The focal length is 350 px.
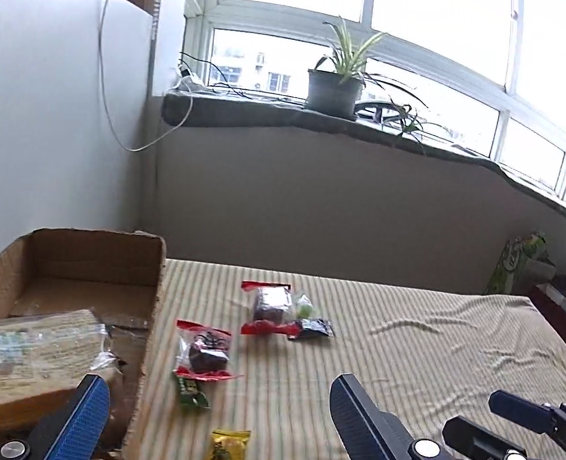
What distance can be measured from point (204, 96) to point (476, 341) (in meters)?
0.70

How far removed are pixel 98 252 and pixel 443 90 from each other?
169.9 centimetres

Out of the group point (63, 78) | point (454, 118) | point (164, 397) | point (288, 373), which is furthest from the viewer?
point (454, 118)

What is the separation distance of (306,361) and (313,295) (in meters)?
0.12

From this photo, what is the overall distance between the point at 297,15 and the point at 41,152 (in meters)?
1.34

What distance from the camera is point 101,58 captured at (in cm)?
42.4

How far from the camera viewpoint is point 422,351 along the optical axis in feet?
1.16

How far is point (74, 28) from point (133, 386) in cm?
42.5

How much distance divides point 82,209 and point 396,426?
513 millimetres

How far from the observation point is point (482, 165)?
84.0 cm

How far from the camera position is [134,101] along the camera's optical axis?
62.8 cm

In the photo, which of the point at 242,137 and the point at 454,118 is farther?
the point at 454,118

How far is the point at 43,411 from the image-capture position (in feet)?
0.50

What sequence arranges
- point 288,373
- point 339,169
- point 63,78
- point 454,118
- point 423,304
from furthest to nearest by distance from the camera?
point 454,118 > point 339,169 > point 423,304 > point 63,78 > point 288,373

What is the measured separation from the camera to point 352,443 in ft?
0.28

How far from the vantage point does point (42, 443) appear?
56 mm

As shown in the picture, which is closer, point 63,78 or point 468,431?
point 468,431

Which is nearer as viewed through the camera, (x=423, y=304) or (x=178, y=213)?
(x=423, y=304)

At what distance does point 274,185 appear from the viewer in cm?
80.9

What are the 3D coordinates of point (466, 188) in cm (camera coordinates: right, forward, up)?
(51.2, 86.0, 13.0)

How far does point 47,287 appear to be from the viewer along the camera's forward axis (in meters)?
0.30

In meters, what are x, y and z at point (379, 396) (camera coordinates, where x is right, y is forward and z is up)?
(0.093, 0.281, -0.145)

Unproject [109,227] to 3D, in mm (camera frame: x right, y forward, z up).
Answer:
(-323, 594, 12)
